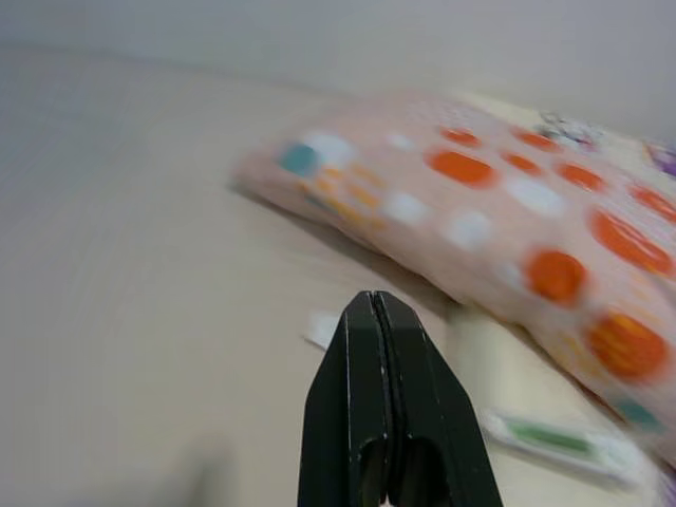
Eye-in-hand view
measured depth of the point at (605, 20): 84.2 cm
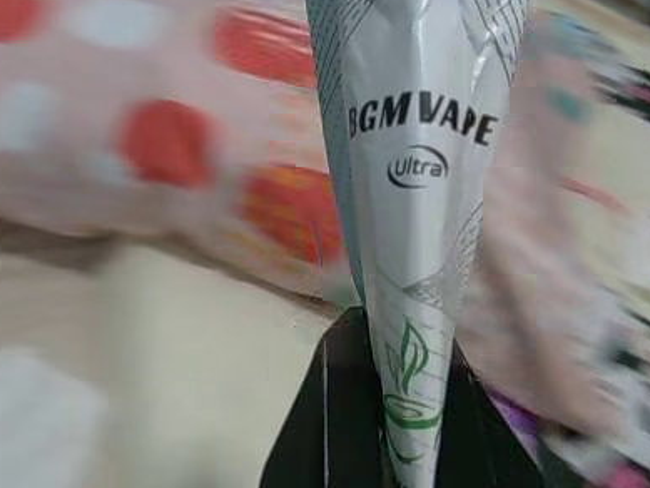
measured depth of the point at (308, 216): 39.1 cm
